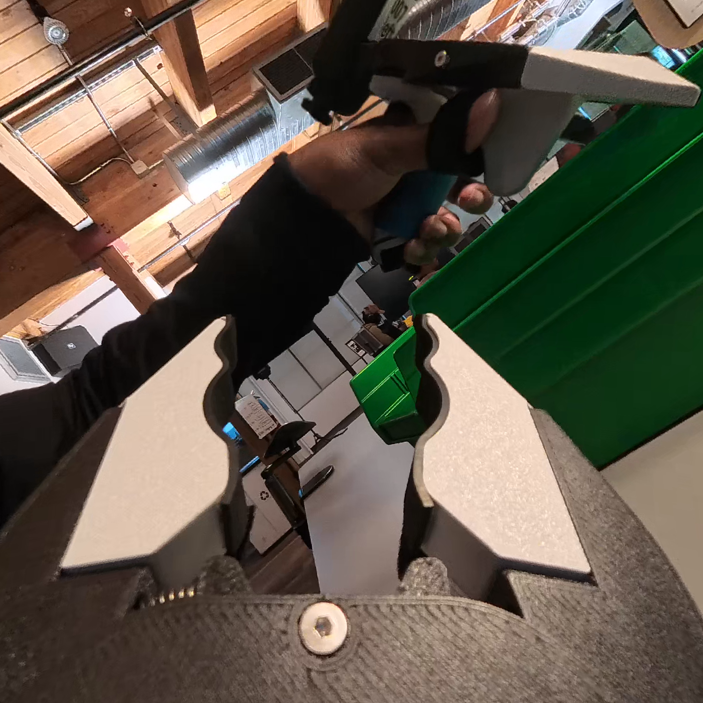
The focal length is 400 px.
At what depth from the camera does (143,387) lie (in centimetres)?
9.2

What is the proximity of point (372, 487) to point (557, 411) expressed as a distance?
0.868ft

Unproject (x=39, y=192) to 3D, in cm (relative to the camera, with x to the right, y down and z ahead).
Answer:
(-204.1, -102.6, 245.9)

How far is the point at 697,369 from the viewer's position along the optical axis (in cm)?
19.3

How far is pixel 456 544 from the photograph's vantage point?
0.223 feet

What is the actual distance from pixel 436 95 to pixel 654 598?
9.18 inches

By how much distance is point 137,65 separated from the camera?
8.410 feet

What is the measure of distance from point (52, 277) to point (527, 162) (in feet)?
12.223

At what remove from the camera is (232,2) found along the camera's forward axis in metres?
2.816

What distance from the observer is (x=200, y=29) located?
280.9 cm

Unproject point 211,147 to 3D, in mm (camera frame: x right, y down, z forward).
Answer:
(-976, -1392, 2677)

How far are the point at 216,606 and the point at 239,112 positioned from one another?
10.702ft

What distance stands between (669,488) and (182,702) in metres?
0.194

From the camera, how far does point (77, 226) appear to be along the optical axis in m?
2.891

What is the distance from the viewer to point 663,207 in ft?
0.587

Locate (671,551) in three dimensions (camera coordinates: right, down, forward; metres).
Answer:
(0.109, 0.069, 0.147)

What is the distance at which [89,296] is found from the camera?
423.2 centimetres

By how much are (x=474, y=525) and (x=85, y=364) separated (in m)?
0.386
